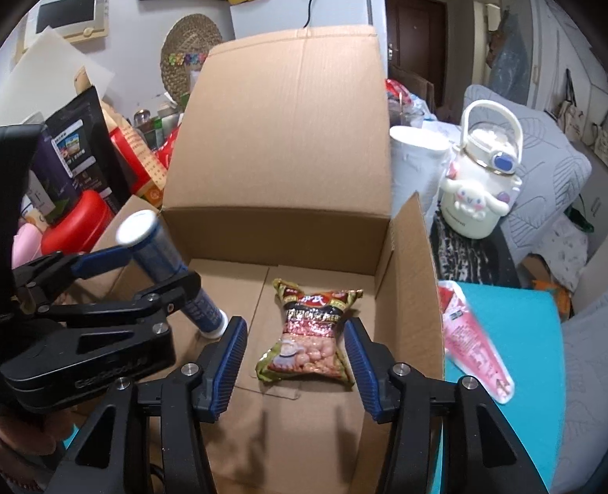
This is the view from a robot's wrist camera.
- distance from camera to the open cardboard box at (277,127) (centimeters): 21
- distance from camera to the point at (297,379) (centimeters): 19
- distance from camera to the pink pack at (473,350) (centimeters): 18
